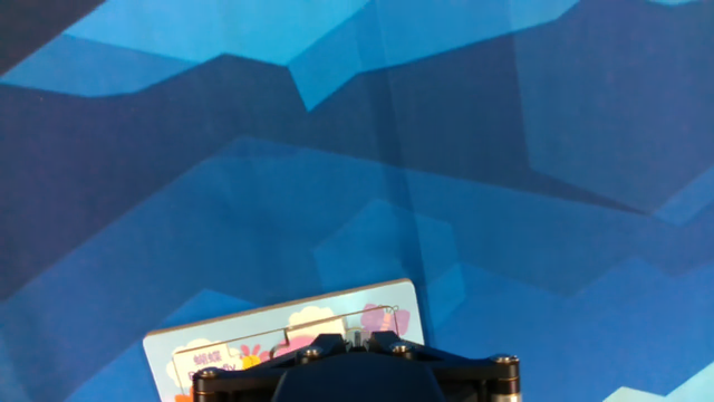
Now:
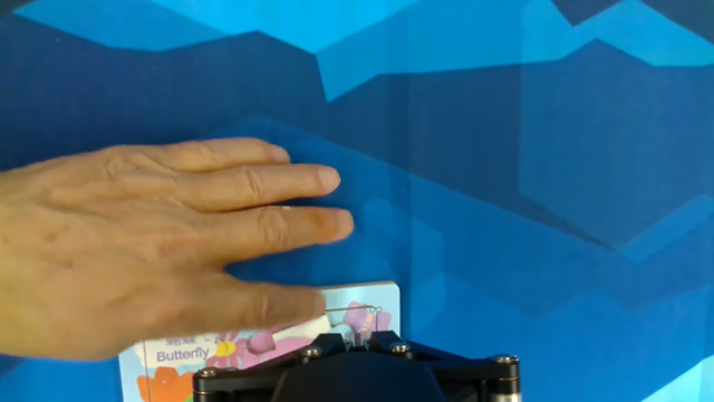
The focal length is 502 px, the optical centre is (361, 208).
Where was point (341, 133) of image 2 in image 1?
[327, 140]
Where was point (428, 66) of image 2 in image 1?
[408, 55]
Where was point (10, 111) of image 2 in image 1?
[15, 172]
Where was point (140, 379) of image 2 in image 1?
[177, 396]
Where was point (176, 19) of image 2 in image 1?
[145, 58]
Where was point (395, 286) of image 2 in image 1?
[409, 283]
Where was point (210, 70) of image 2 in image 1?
[186, 102]
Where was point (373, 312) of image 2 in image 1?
[390, 311]
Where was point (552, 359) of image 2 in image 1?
[592, 336]
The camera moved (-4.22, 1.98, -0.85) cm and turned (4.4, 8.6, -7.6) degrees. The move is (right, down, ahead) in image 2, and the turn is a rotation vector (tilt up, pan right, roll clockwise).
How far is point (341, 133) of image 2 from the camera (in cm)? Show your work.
Same point in image 1: (327, 140)
Lens distortion: small
Without the rotation = (327, 140) rotated by (-4.4, -8.6, 7.6) degrees = (258, 169)
Disparity in x = 258 - 341 = -83 px
Pixels from centre = 258 - 361 = -103 px
Depth = (focal length · move right - pixels from centre · move ahead) / disparity = (502 · (-4.22) - (-103) · (-0.85)) / (-83) = (-2118.44 - 87.55) / (-83) = -2205.99 / (-83) = 26.6 cm
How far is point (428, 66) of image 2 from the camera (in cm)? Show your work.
Same point in image 1: (408, 55)
Lens distortion: small
Without the rotation = (408, 55) rotated by (-4.4, -8.6, 7.6) degrees = (349, 99)
Disparity in x = 349 - 428 = -79 px
Pixels from centre = 349 - 361 = -12 px
Depth = (focal length · move right - pixels from centre · move ahead) / disparity = (502 · (-4.22) - (-12) · (-0.85)) / (-79) = (-2118.44 - 10.2) / (-79) = -2128.64 / (-79) = 26.9 cm
